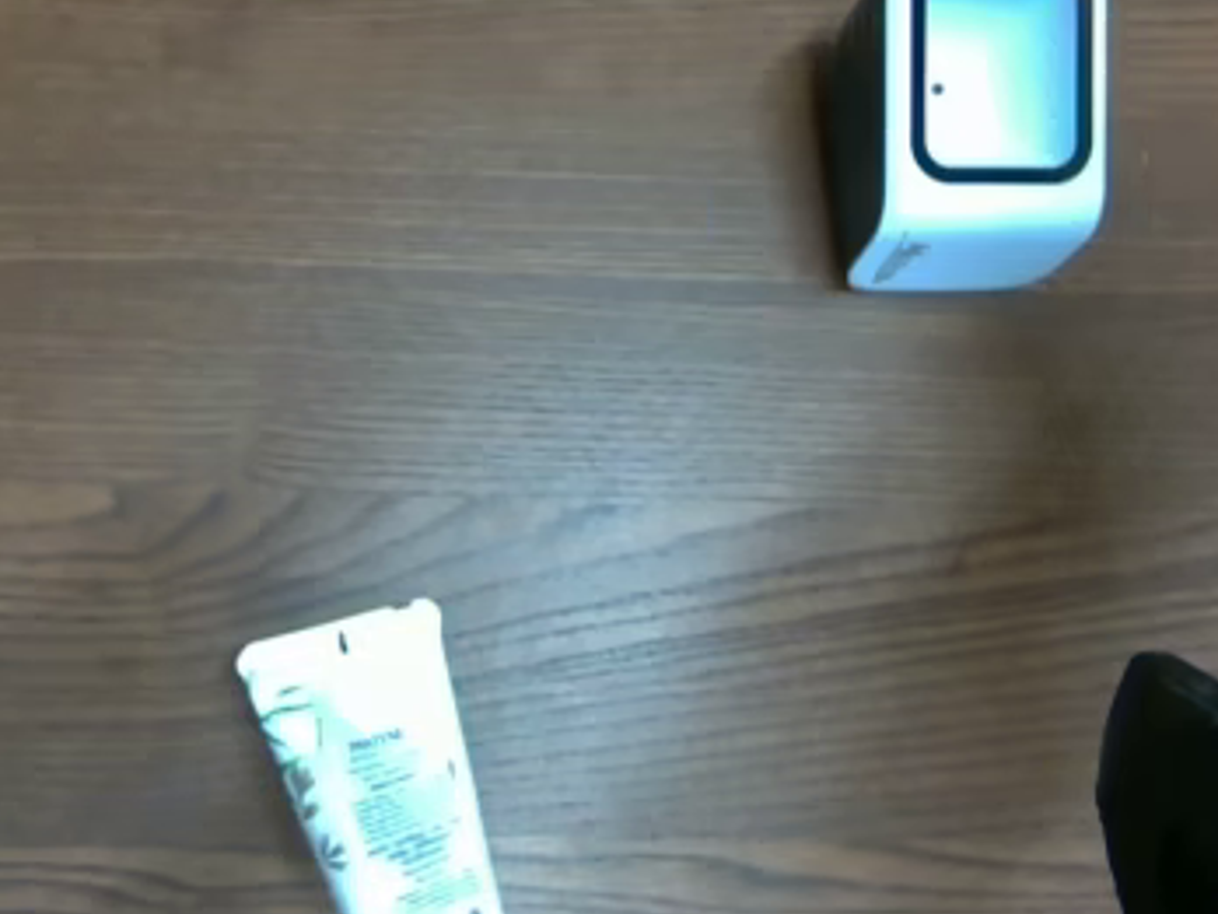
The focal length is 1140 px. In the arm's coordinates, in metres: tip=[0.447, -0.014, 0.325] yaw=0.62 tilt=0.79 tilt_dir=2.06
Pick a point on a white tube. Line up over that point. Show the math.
White tube: at (348, 681)
Where the gripper would land: (371, 704)
Offset right in the picture: about -0.008 m
Offset up in the picture: about 0.007 m
Picture right, in the arm's axes = (cos(yaw), sin(yaw)) = (cos(0.62), sin(0.62)) = (0.814, 0.581)
Picture up, in the arm's axes = (-sin(yaw), cos(yaw)) = (-0.581, 0.814)
Move = offset right * picture right + offset up * picture up = -0.008 * (0.814, 0.581) + 0.007 * (-0.581, 0.814) = (-0.011, 0.001) m
Goal = tip + move = (0.447, -0.014) + (-0.011, 0.001) = (0.436, -0.013) m
Length of the move = sqrt((-0.011)^2 + 0.001^2) = 0.011 m
Lined up to begin with (within 0.02 m)? 0.011 < 0.02, so yes
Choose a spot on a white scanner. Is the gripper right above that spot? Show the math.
White scanner: at (967, 54)
Where the gripper would land: (371, 704)
Offset right in the picture: about 0.209 m
Offset up in the picture: about 0.229 m
Picture right, in the arm's axes = (cos(yaw), sin(yaw)) = (cos(0.62), sin(0.62)) = (0.814, 0.581)
Picture up, in the arm's axes = (-sin(yaw), cos(yaw)) = (-0.581, 0.814)
Move = offset right * picture right + offset up * picture up = 0.209 * (0.814, 0.581) + 0.229 * (-0.581, 0.814) = (0.037, 0.308) m
Goal = tip + move = (0.447, -0.014) + (0.037, 0.308) = (0.484, 0.294) m
Length of the move = sqrt(0.037^2 + 0.308^2) = 0.310 m
Lined up (within 0.02 m)? 0.310 >= 0.02, so no
